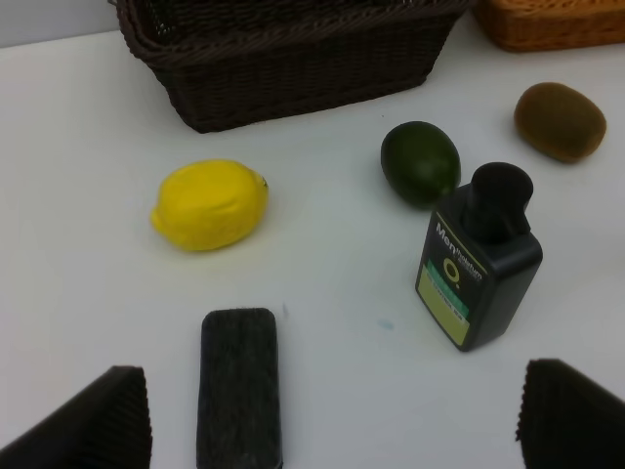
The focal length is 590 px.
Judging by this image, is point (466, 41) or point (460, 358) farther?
point (466, 41)

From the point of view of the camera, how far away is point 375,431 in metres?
0.375

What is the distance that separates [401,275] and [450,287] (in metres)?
0.070

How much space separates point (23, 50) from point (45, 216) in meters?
0.224

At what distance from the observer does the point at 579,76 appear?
0.577 m

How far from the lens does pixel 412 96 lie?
56.2 cm

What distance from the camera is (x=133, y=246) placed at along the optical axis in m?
0.461

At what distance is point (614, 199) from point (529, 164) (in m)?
0.071

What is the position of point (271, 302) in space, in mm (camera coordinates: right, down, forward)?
(-29, 52, 431)

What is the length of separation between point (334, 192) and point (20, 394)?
27.0 cm

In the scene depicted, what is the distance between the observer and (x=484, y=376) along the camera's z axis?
1.302ft

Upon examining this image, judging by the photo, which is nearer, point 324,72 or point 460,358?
point 460,358

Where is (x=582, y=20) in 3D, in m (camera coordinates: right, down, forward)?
(0.258, -0.201, 0.570)

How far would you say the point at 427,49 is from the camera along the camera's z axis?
530mm

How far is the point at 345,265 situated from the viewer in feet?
1.478

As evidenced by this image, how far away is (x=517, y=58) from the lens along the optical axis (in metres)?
0.594

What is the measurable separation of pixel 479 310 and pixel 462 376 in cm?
6.2

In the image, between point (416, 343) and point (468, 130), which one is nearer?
point (416, 343)

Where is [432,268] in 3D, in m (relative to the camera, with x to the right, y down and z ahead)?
(0.080, 0.024, 0.392)

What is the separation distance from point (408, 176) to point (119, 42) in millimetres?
347

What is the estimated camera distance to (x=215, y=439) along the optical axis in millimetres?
353
